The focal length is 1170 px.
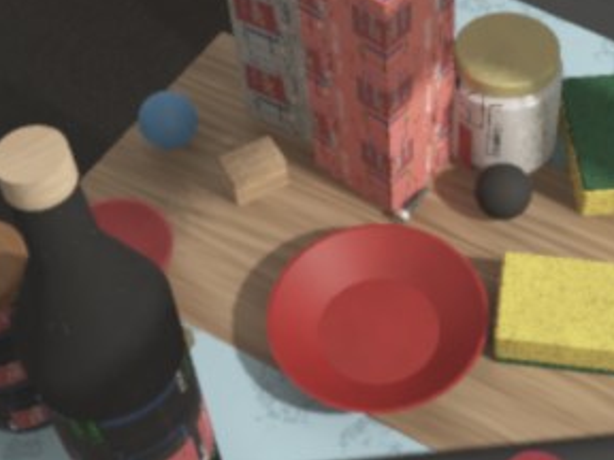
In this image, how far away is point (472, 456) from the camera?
2.222 ft

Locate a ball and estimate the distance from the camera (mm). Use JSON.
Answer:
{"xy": [504, 190], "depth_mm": 776}

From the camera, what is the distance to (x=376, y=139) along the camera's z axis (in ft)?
2.505

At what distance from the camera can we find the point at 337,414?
73.0 cm

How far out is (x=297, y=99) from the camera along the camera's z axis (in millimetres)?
831

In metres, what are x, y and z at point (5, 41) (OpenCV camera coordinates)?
(-0.549, -0.345, 2.157)

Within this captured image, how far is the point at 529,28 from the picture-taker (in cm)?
77.9

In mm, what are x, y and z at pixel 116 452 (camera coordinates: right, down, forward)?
(-93, 109, 596)

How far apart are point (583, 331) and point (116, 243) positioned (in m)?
0.313

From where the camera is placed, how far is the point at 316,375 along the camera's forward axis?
731 millimetres

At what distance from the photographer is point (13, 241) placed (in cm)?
65.3

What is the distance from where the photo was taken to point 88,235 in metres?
0.505

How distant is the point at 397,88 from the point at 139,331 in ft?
0.853

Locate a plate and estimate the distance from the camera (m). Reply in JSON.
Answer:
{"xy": [378, 318], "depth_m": 0.762}

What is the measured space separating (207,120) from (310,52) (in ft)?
0.515
